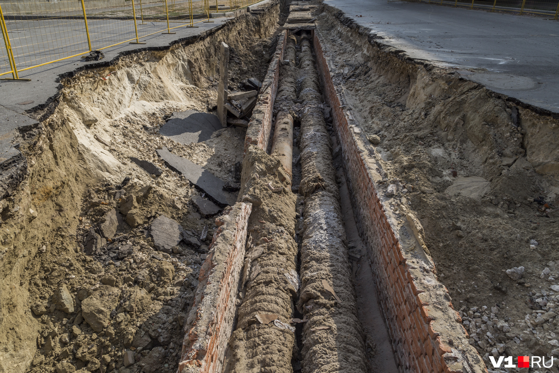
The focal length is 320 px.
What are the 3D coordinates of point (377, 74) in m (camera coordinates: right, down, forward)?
(2.28, -2.63, 7.61)

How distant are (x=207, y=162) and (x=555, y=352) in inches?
219

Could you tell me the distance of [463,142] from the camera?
14.7 feet

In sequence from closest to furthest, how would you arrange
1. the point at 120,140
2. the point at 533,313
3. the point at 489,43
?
the point at 533,313 < the point at 120,140 < the point at 489,43

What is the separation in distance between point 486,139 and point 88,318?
198 inches

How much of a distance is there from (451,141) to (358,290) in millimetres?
2480

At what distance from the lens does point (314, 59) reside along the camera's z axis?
12.6 m

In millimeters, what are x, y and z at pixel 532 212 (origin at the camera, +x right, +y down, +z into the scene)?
(2622, 273, 3365)

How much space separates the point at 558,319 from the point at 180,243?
397cm

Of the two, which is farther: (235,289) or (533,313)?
(235,289)

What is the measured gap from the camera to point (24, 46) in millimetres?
7332

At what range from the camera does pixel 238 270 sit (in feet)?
12.1

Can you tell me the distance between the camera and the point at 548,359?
2.28 meters

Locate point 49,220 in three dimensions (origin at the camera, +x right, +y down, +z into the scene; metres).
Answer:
(-2.56, 0.38, 3.63)

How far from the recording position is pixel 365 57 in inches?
346

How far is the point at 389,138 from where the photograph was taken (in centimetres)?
525

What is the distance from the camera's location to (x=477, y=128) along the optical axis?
4312 mm

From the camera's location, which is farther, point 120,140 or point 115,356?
point 120,140

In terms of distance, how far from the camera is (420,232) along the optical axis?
3.28m

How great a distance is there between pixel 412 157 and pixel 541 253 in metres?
1.97

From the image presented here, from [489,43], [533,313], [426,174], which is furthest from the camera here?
[489,43]

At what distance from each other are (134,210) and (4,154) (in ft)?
4.93

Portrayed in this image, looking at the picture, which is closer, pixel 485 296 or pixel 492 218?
pixel 485 296
